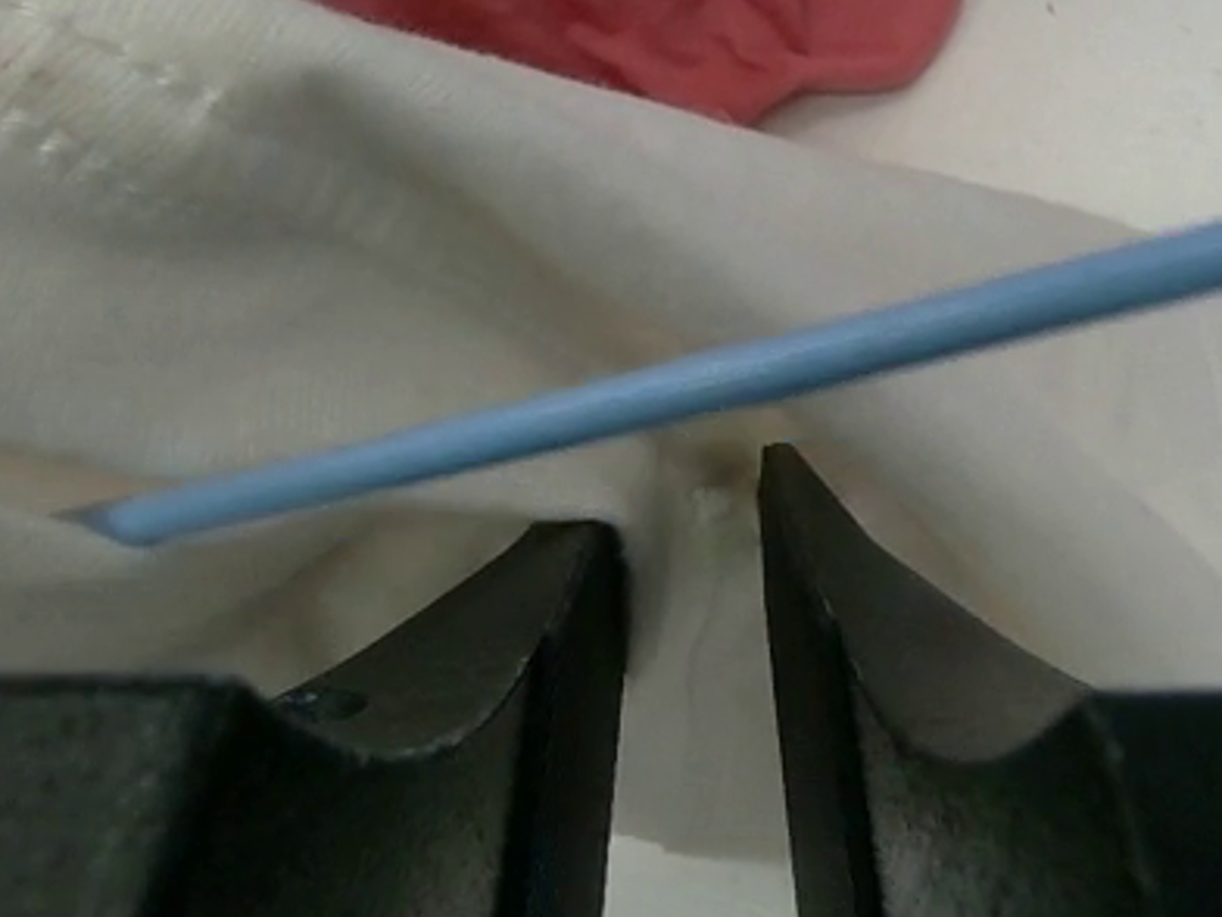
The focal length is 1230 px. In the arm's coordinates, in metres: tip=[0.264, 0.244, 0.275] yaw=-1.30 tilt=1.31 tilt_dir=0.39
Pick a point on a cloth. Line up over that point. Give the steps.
Cloth: at (70, 216)
Spot straight below the gripper: (696, 453)
Error right in the image ≈ -0.028 m
Error up in the image ≈ 0.006 m
Image right, in the arm's axes = (cos(yaw), sin(yaw)) = (cos(-1.30), sin(-1.30)) = (0.267, -0.964)
Image up, in the arm's axes = (-sin(yaw), cos(yaw)) = (0.964, 0.267)
Move = error right × image right + error up × image up = -0.028 × (0.267, -0.964) + 0.006 × (0.964, 0.267) = (-0.002, 0.029) m
New position = tip + move = (0.264, 0.244) + (-0.002, 0.029) = (0.262, 0.273) m
Length of the move = √((-0.002)² + 0.029²) = 0.029 m
Lined up to begin with (within 0.02 m)? 0.029 ≥ 0.02, so no
